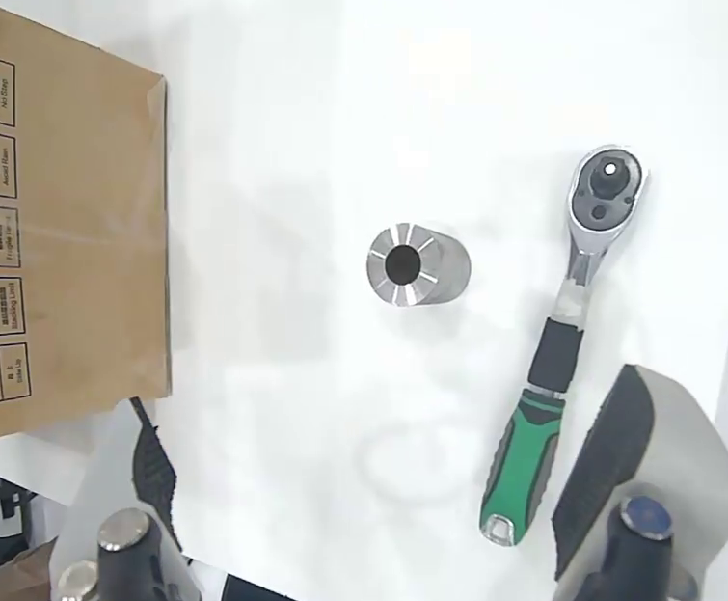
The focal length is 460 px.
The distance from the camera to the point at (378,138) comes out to 27.9cm.
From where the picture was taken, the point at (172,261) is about 37.2cm away.
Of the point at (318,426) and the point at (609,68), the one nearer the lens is the point at (609,68).
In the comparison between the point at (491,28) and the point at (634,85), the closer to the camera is the point at (634,85).
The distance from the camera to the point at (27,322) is 28.1cm.
